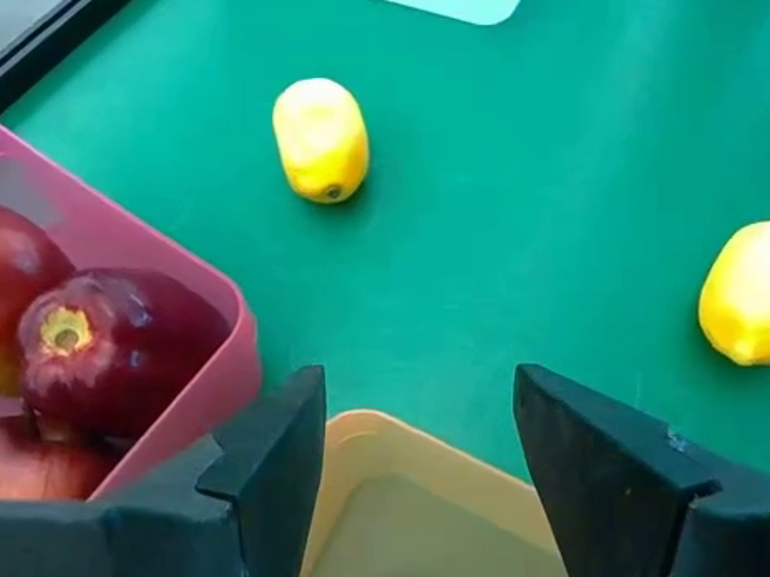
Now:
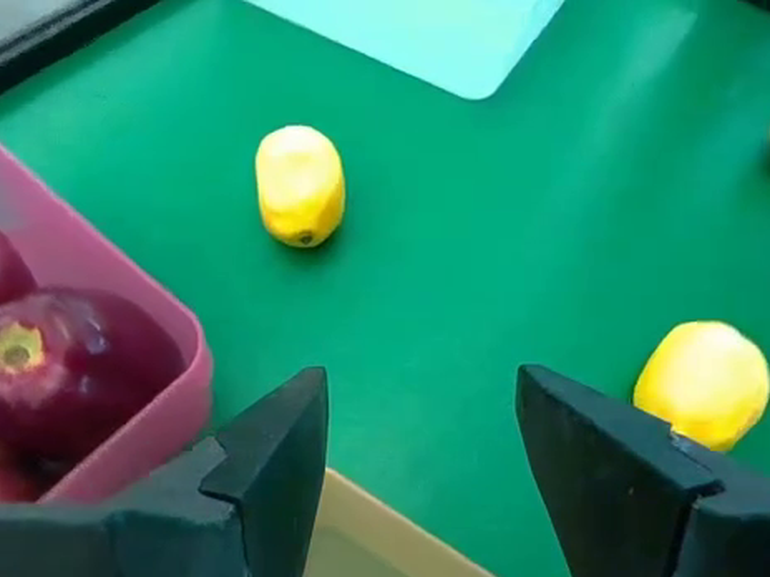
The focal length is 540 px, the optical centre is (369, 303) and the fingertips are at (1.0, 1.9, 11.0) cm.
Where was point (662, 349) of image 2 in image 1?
[724, 257]
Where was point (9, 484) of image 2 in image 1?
[78, 464]
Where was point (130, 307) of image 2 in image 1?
[168, 280]
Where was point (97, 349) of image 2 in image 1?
[141, 323]
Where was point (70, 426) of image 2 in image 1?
[126, 401]
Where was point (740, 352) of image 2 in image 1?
out of view
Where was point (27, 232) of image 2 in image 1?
[62, 222]
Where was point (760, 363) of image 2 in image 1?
out of view
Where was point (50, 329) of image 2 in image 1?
[94, 309]
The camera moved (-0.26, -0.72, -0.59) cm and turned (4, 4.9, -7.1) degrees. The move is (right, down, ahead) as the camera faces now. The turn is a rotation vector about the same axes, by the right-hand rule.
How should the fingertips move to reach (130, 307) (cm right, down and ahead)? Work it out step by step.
In image 1: (168, 280)
Lens distortion: small
With the camera's turn undone = (168, 280) rotated by (-4, -4.9, 7.1) degrees = (116, 289)
Disparity in y = 289 - 307 = -18 px
Pixels from centre = 289 - 303 = -14 px
Depth = (focal length * move down - pixels from centre * move ahead) / disparity = (540 * (-0.72) - (-14) * (-0.59)) / (-18) = (-388.8 - 8.26) / (-18) = -397.06 / (-18) = 22.1 cm
Right of the camera = (x - centre x) * depth / focal length = (130 - 369) * 22.1 / 540 = -9.8 cm
Down from the camera = (y - centre y) * depth / focal length = (307 - 303) * 22.1 / 540 = 0.2 cm
Offset = (right, down, depth) - fingertips = (-9.8, 0.2, 22.1) - (1.0, 1.9, 11.0) = (-10.8, -1.7, 11.1) cm
Would closing now pinch that exact spot? no
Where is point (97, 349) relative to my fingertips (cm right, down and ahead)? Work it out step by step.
In image 1: (141, 323)
Lens distortion: small
With the camera's turn undone = (141, 323) rotated by (-4, -4.9, 7.1) degrees = (80, 330)
Disparity in y = 330 - 349 = -19 px
Pixels from centre = 330 - 303 = 27 px
Depth = (focal length * move down - pixels from centre * move ahead) / disparity = (540 * (-0.72) - 27 * (-0.59)) / (-19) = (-388.8 - (-15.93)) / (-19) = -372.87 / (-19) = 19.6 cm
Right of the camera = (x - centre x) * depth / focal length = (97 - 369) * 19.6 / 540 = -9.9 cm
Down from the camera = (y - centre y) * depth / focal length = (349 - 303) * 19.6 / 540 = 1.7 cm
Offset = (right, down, depth) - fingertips = (-9.9, 1.7, 19.6) - (1.0, 1.9, 11.0) = (-10.9, -0.2, 8.6) cm
Would closing now pinch that exact spot? no
